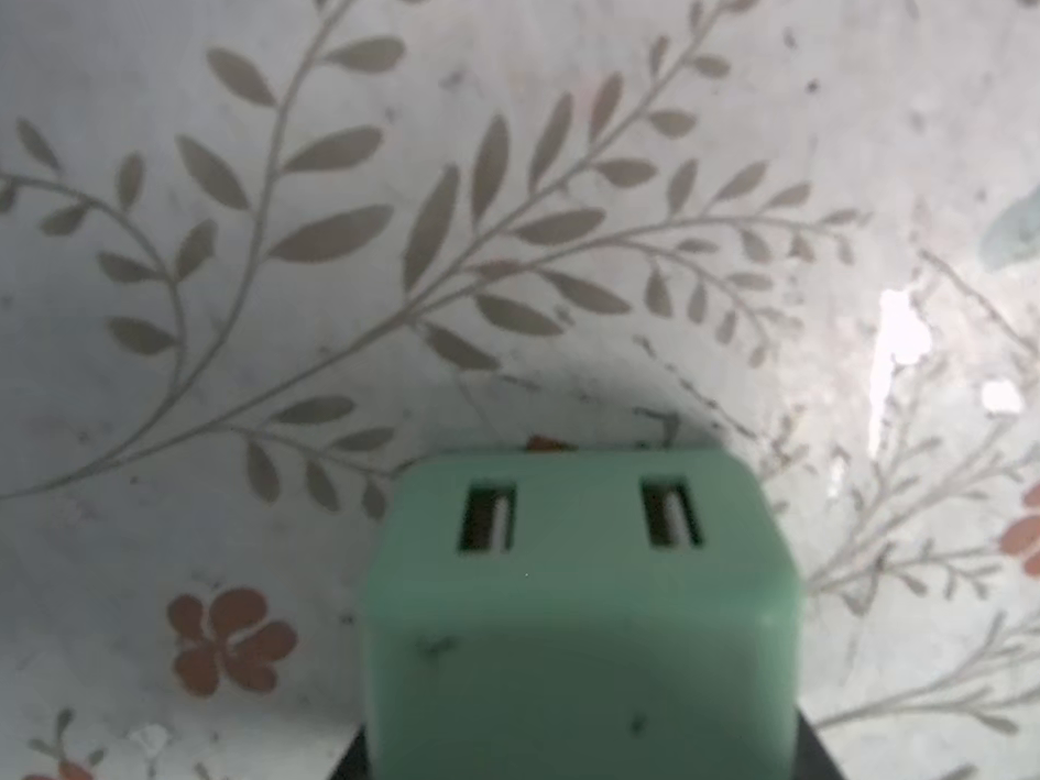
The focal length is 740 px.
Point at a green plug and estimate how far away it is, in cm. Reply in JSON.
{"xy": [580, 678], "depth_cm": 6.6}
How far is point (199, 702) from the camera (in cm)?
9.7
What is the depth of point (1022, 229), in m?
0.079
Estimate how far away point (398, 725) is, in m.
0.067
